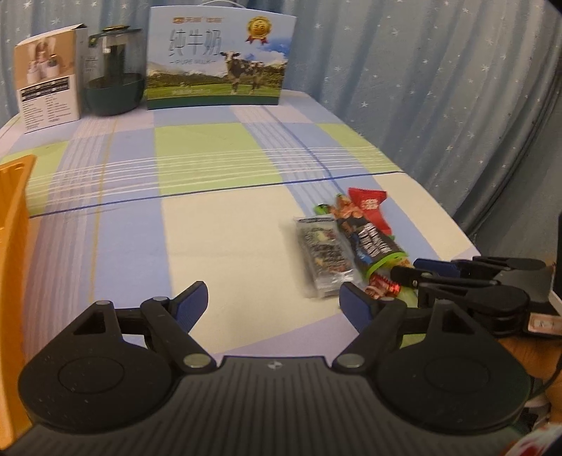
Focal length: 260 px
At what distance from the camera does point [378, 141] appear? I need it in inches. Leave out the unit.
32.1
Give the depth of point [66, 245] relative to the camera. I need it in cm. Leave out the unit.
19.3
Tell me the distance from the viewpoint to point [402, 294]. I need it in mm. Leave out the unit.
229
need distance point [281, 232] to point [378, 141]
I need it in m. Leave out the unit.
0.711
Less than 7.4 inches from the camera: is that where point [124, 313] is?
yes
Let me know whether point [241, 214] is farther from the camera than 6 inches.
yes
